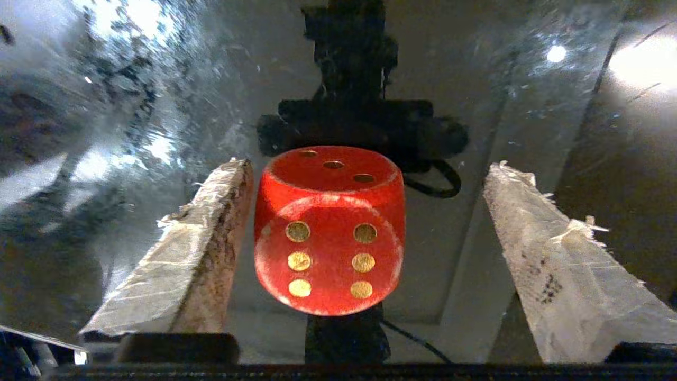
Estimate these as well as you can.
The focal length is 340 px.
Is the point at (287, 327) nearer the camera than the point at (172, 61), or is it the reverse?
point at (172, 61)

Is the point at (310, 22) out past 0.09m from the camera?
Yes.

What's farther from the viewpoint: the point at (38, 250) or the point at (83, 98)?
point at (38, 250)

depth of the point at (412, 342)
(Unit: metres) Just the number.
0.194

Depth to the point at (36, 288), please. (Unit: metres) Just the number.
0.184

